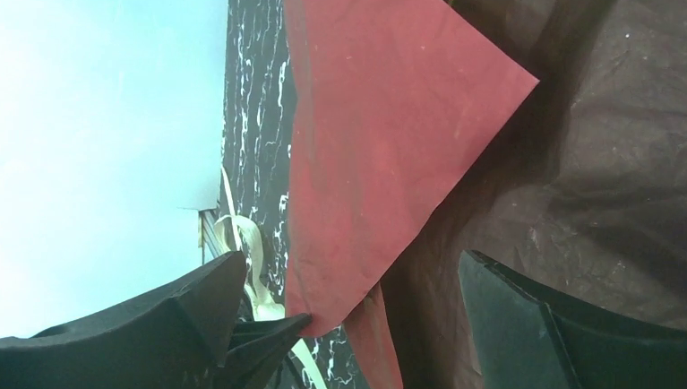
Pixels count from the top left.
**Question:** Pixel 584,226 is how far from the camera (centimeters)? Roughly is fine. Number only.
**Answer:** 18

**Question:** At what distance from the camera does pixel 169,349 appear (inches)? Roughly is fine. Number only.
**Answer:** 3

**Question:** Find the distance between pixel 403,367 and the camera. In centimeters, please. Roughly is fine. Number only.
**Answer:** 29

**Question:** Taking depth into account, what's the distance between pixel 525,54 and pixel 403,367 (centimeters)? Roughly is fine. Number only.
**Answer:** 23

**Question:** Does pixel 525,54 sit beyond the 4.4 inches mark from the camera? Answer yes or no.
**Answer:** Yes.

